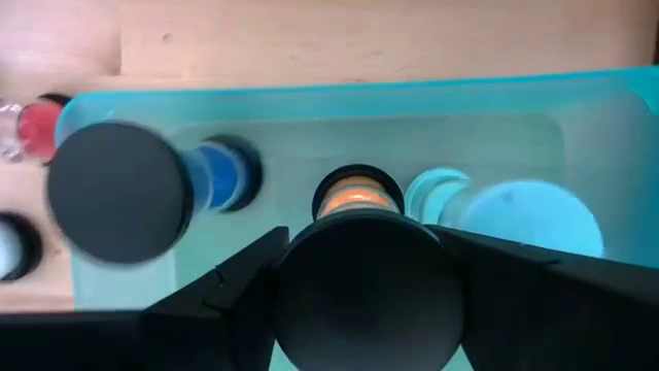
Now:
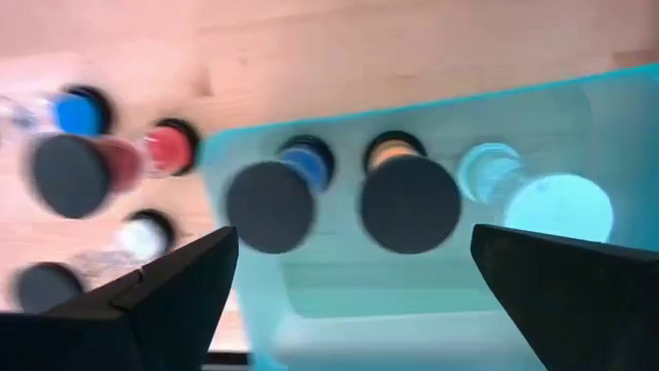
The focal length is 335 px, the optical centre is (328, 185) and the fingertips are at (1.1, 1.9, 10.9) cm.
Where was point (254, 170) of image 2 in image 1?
[99, 127]
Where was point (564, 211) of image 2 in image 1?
[538, 227]
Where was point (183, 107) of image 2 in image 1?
[81, 84]
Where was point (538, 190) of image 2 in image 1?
[501, 198]
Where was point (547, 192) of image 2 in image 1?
[513, 202]
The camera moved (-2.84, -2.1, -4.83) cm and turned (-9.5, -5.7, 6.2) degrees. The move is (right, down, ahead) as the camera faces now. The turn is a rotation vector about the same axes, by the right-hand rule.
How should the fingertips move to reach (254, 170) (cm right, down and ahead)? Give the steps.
Same point in image 1: (99, 127)
Lens distortion: small
With the camera's turn undone = (99, 127) rotated by (9.5, 5.7, -6.2) degrees = (130, 96)
Parallax in x = 130 - 254 = -124 px
Pixels from centre = 130 - 328 = -198 px
Depth = (focal length * move right - pixels from centre * move ahead) / parallax = (335 * (-2.84) - (-198) * (-4.83)) / (-124) = (-951.4 - 956.34) / (-124) = -1907.74 / (-124) = 15.4 cm
Right of the camera = (x - centre x) * depth / focal length = (254 - 328) * 15.4 / 335 = -3.4 cm
Down from the camera = (y - centre y) * depth / focal length = (170 - 185) * 15.4 / 335 = -0.7 cm
Offset = (right, down, depth) - fingertips = (-3.4, -0.7, 15.4) - (1.1, 1.9, 10.9) = (-4.5, -2.6, 4.5) cm
If I closed now, would that point be between the fingertips? no
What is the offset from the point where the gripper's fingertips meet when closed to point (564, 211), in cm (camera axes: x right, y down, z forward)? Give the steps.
Same point in image 1: (538, 227)
Lens distortion: small
With the camera's turn undone = (538, 227) rotated by (9.5, 5.7, -6.2) degrees = (588, 146)
Parallax in y = 146 - 211 = -65 px
Pixels from centre = 146 - 185 = -39 px
Depth = (focal length * move down - pixels from centre * move ahead) / parallax = (335 * (-2.1) - (-39) * (-4.83)) / (-65) = (-703.5 - 188.37) / (-65) = -891.87 / (-65) = 13.7 cm
Right of the camera: about 9.8 cm
Down from the camera: about 1.1 cm
Offset = (right, down, depth) - fingertips = (9.8, 1.1, 13.7) - (1.1, 1.9, 10.9) = (8.7, -0.8, 2.8) cm
If I closed now, would that point be between the fingertips? no
